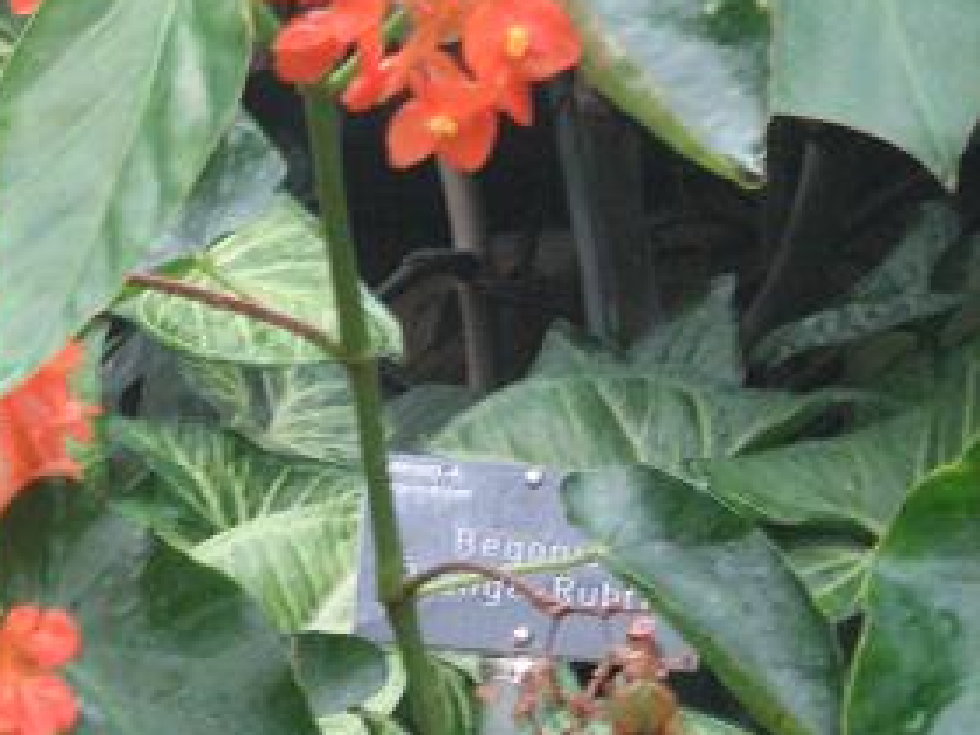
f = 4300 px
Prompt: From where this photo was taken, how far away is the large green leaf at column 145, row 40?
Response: 1.032 m

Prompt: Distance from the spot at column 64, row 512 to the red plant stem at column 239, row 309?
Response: 0.070 m

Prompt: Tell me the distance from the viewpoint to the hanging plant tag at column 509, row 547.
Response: 1.471 m

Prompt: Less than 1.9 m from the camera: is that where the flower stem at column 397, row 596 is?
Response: Yes

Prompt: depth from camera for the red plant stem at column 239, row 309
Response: 1.121 m

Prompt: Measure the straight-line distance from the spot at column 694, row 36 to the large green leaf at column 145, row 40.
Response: 0.141 m

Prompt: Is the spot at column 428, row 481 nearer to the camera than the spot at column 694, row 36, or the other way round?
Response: The spot at column 694, row 36

